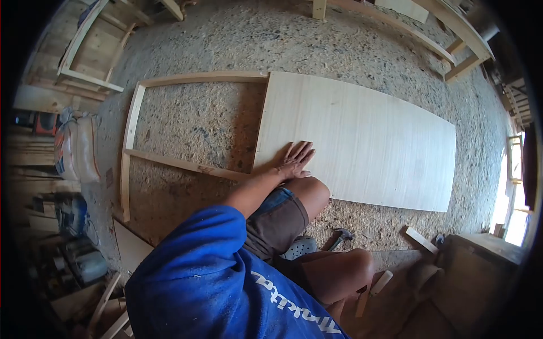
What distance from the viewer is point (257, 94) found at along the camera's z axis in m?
0.746

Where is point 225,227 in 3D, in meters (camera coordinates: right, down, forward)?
(-0.073, 0.095, 0.255)

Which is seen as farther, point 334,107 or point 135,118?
point 135,118

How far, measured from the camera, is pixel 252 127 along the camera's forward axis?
0.749 meters

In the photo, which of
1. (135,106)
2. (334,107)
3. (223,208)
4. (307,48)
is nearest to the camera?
(223,208)

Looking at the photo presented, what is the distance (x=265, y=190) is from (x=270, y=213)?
6.5 cm

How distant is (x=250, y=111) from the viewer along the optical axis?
0.750m

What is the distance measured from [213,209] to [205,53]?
2.966ft

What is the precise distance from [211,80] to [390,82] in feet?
3.016

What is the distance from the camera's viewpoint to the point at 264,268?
0.301 meters

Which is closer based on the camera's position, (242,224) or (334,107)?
(242,224)

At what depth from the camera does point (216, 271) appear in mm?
158

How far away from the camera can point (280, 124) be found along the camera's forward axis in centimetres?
65.6

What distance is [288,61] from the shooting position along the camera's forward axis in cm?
72.1

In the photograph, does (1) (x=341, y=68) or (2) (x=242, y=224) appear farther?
(1) (x=341, y=68)

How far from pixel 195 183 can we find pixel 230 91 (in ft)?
1.563

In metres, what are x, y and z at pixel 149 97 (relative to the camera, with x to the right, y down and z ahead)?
(-0.787, -0.450, 0.849)

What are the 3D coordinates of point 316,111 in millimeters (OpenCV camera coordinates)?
(176, -215, 636)

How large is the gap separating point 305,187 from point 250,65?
0.637m

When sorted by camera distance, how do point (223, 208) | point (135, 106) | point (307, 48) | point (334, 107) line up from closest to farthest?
point (223, 208) < point (334, 107) < point (307, 48) < point (135, 106)

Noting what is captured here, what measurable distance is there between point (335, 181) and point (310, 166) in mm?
116

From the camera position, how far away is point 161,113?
0.836 metres

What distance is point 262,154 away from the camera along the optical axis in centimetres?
66.5
